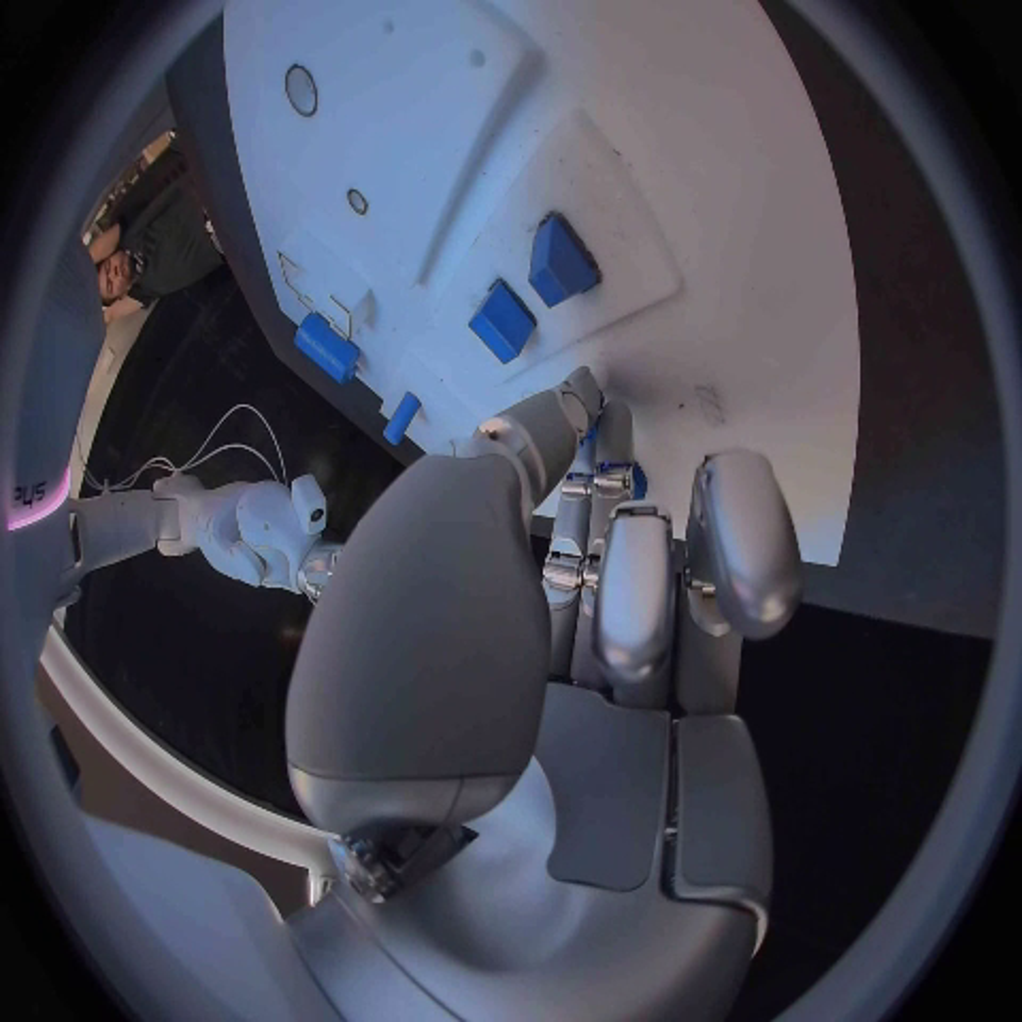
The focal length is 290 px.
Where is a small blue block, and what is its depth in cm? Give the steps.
Position in the image: (501, 320)
Edges: (483, 302), (525, 344)
Apparent size = sqrt((525 - 483)^2 + (344 - 302)^2) = 59 px
True size ≈ 2.1 cm
Distance from the camera = focal length * true size / apparent size = 290 * 2.1 / 59 = 10.3 cm
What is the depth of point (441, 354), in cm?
17.6
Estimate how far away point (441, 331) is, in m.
0.153
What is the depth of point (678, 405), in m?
0.112
